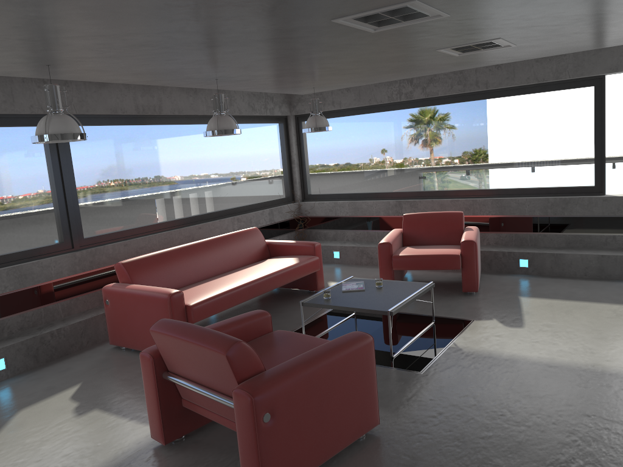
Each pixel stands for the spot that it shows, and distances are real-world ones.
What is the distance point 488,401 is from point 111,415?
2791 mm

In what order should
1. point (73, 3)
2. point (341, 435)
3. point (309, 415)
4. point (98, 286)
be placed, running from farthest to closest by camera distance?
1. point (98, 286)
2. point (341, 435)
3. point (309, 415)
4. point (73, 3)

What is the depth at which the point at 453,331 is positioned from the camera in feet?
17.3

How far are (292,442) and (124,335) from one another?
3036mm

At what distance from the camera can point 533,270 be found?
704cm

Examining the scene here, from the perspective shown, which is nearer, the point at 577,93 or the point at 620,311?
the point at 620,311

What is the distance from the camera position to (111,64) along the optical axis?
4.20m

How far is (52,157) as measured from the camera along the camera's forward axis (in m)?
5.77

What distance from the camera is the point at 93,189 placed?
20.5 ft

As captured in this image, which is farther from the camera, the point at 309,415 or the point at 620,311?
the point at 620,311

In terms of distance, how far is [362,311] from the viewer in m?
4.81

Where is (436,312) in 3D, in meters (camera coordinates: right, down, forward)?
(1.35, 0.86, 5.85)

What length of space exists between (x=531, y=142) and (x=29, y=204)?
20.4ft

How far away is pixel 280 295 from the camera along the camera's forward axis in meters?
7.09

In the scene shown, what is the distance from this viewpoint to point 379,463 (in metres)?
3.19

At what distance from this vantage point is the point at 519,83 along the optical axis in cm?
709

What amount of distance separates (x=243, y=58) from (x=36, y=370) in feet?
11.6

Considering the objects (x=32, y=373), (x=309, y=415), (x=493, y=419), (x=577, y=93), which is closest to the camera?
(x=309, y=415)

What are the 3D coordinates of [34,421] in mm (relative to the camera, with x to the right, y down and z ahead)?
(-2105, 1429, 4108)

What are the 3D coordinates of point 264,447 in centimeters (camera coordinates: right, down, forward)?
(-24, 111, 281)

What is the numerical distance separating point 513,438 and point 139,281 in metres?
3.85

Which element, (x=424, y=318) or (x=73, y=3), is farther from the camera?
(x=424, y=318)

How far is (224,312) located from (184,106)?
2795 millimetres
